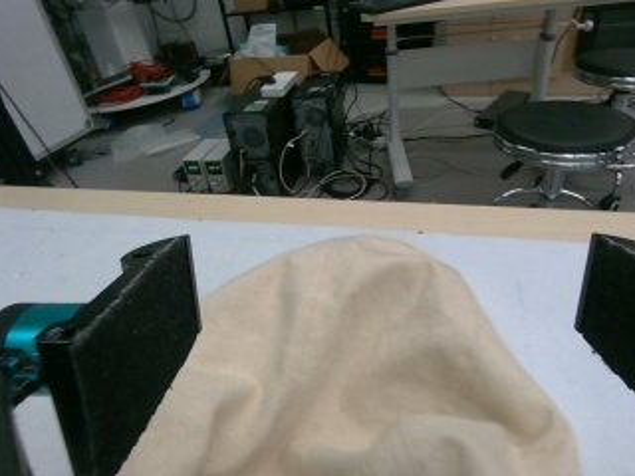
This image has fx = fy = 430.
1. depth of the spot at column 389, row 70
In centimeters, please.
Roughly 175.6 centimeters from the viewpoint.
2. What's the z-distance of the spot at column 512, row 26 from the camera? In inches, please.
The depth is 84.4 inches.
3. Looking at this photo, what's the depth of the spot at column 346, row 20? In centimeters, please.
The camera is 260.1 centimeters from the spot at column 346, row 20.
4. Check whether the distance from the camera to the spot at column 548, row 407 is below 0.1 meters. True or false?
false
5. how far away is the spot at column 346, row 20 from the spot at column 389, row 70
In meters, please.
About 1.061 meters.
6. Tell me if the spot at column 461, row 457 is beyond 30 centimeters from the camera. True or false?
false
